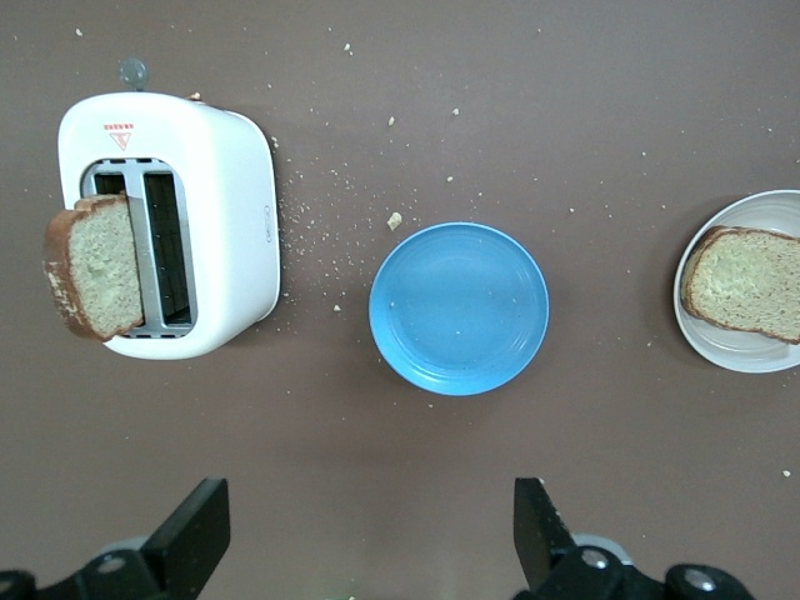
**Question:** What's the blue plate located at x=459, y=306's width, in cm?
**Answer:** 20 cm

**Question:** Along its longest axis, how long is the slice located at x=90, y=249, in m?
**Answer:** 0.10 m

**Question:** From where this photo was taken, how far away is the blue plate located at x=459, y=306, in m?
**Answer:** 0.55 m

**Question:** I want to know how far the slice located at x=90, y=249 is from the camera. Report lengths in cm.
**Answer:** 35 cm

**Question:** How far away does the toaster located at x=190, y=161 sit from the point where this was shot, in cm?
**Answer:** 38 cm

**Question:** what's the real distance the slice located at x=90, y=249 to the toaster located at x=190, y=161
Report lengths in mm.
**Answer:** 99 mm

